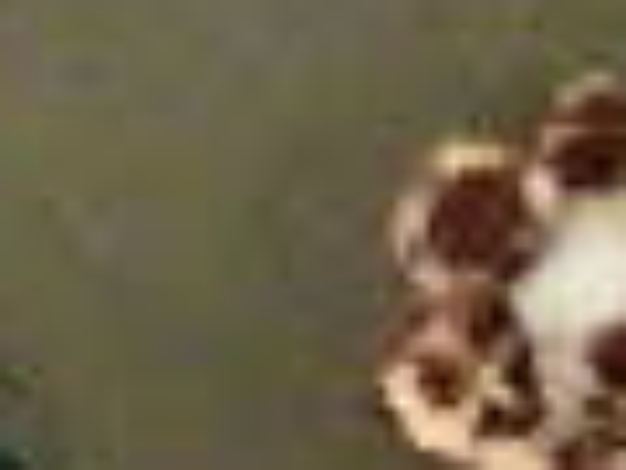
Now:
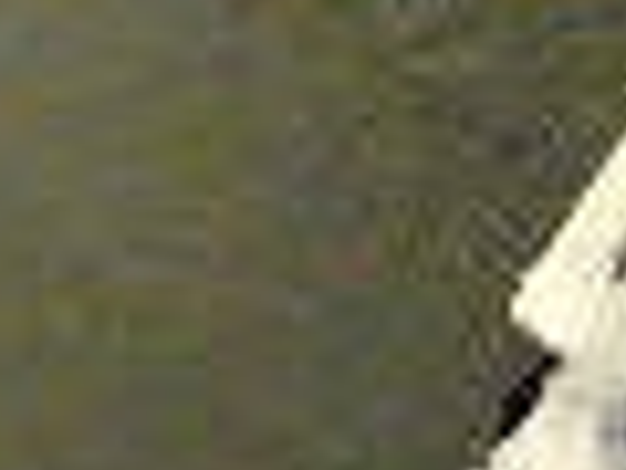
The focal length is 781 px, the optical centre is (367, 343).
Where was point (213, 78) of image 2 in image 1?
[258, 204]
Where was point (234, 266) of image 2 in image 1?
[275, 306]
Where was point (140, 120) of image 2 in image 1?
[213, 226]
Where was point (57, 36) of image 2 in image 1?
[152, 175]
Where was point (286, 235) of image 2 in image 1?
[304, 288]
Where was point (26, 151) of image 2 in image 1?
[132, 243]
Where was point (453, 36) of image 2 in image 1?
[388, 184]
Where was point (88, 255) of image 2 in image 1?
[180, 305]
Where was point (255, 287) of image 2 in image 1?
[287, 316]
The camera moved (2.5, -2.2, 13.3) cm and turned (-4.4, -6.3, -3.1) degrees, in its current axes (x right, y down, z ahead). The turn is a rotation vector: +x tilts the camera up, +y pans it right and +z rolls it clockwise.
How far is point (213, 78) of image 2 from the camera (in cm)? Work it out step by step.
In image 1: (258, 204)
Lens distortion: too large to triangulate
Estimated depth ≈ 15.3 cm
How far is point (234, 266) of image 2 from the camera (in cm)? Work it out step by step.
In image 1: (275, 306)
Lens distortion: small
Without the rotation = (275, 306) rotated by (4.4, 6.3, 3.1) degrees = (365, 243)
Parallax in x = 365 − 234 = 131 px
Pixels from centre = 365 − 367 = -2 px
Depth = (focal length × move right − pixels from centre × move ahead) ÷ parallax = (781 × 2.5 − (-2) × 13.3) ÷ 131 = (1952.5 − (-26.6)) ÷ 131 = 1979.1 ÷ 131 = 15.1 cm
